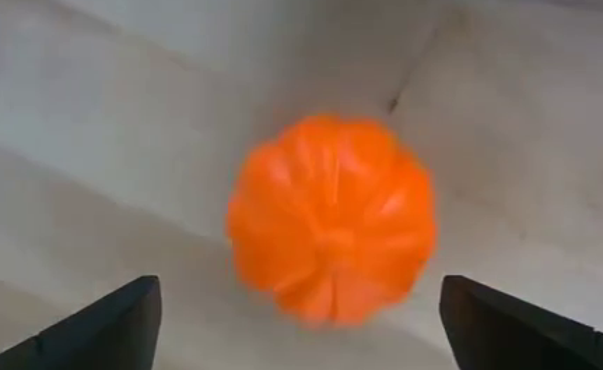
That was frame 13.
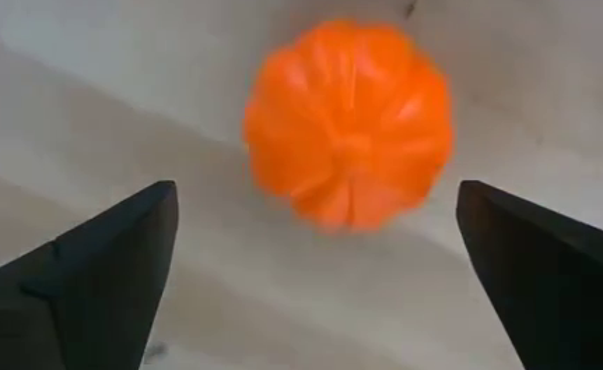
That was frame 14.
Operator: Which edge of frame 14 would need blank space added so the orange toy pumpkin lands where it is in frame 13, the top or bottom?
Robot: top
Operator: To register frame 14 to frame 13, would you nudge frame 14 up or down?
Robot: down
